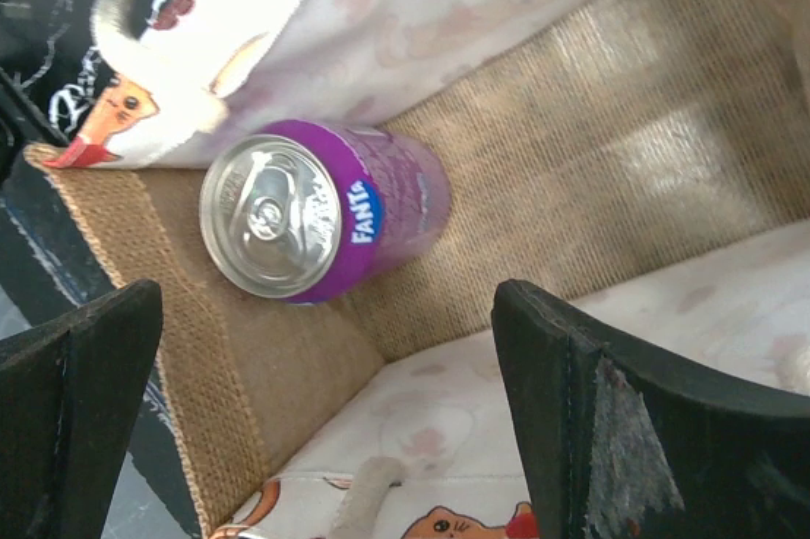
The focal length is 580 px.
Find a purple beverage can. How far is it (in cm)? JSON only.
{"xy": [316, 212], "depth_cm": 18.2}
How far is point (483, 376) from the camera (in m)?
0.224
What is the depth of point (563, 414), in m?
0.104
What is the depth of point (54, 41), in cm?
37.9
